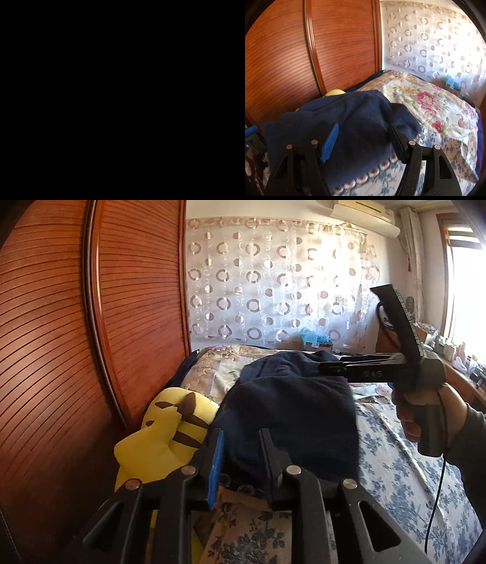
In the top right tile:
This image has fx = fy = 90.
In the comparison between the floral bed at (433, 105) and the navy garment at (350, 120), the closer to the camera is the navy garment.
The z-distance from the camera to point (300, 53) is 45.3 cm.
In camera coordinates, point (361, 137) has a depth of 10.9 cm.
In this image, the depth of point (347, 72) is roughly 78.0 cm.
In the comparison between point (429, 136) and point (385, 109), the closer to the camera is point (385, 109).
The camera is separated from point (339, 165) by 8.2 cm.
